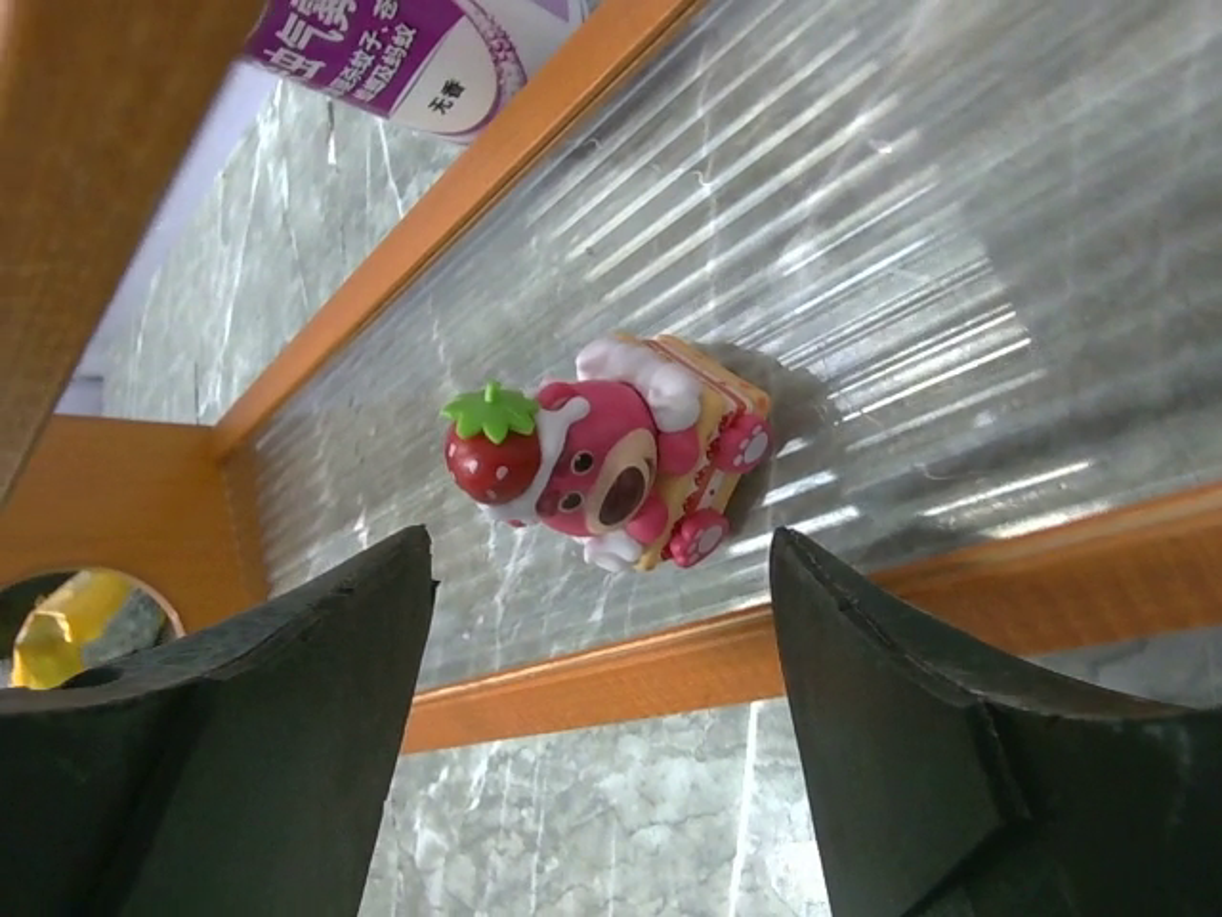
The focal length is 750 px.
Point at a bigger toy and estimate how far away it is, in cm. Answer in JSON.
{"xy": [625, 457], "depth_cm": 16.1}
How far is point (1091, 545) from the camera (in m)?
0.115
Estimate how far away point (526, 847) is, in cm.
24.6
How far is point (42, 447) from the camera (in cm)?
35.8
